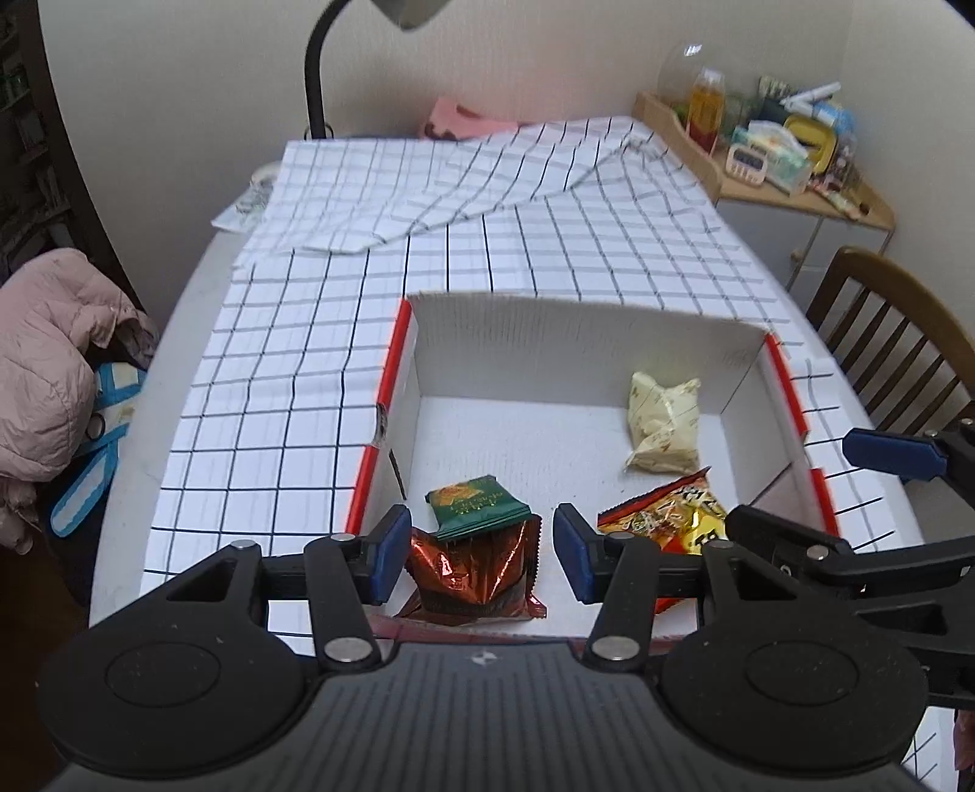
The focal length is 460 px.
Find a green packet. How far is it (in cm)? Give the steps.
Location: (479, 504)
Opposite edges: (436, 516), (512, 496)
Apparent size = sqrt((512 - 436)^2 + (516 - 496)^2) = 79 px
Physical size ≈ 4.7 cm
Depth = focal length * physical size / apparent size = 460 * 4.7 / 79 = 27.4 cm
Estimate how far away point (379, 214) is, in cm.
55.8
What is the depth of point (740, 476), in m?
0.337
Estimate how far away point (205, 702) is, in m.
0.042
